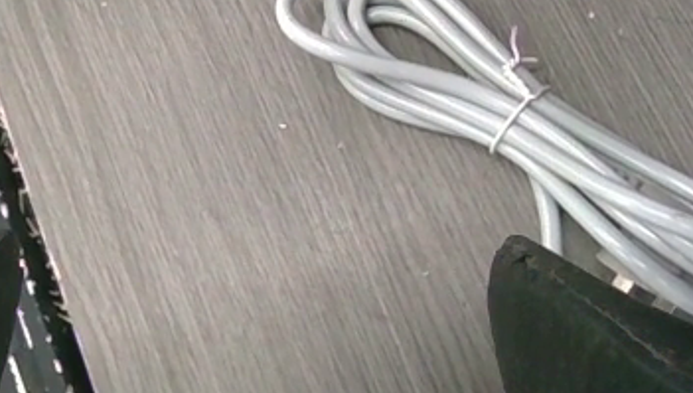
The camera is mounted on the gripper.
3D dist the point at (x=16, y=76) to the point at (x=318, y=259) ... 0.148 meters
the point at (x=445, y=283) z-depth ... 0.311 meters
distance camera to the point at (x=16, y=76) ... 0.343 meters
